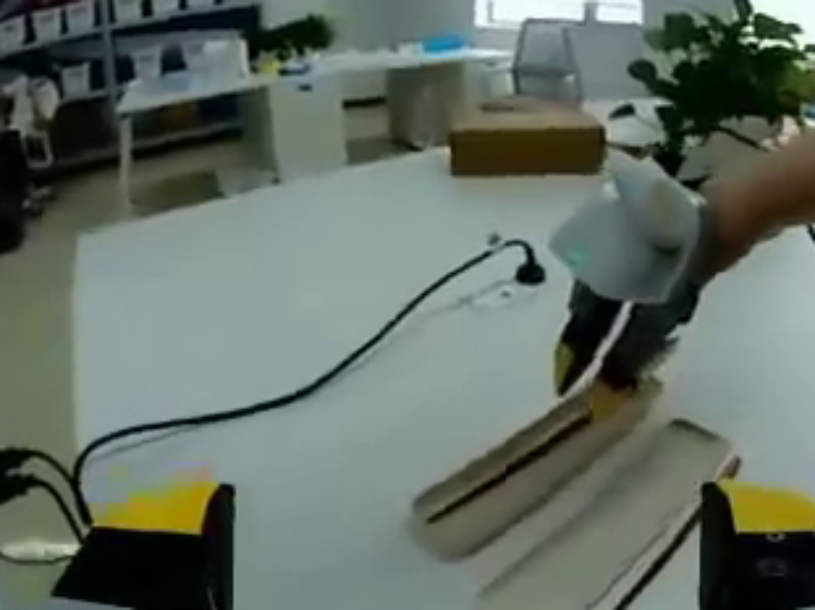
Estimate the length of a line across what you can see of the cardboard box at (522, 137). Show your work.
Real span ≈ 29.4 cm
Edge pixels: (452, 137), (604, 137)
Apparent span = 604 − 452 = 152 px
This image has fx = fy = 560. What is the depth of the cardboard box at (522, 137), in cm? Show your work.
Depth = focal length × real span ÷ apparent span = 560 × 29.4 ÷ 152 = 108.3 cm
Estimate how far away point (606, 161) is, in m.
1.108
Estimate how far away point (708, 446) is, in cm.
40.9
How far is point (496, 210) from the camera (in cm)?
88.9
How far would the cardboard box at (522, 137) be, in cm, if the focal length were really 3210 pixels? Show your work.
Depth = focal length × real span ÷ apparent span = 3210 × 29.4 ÷ 152 = 620.9 cm
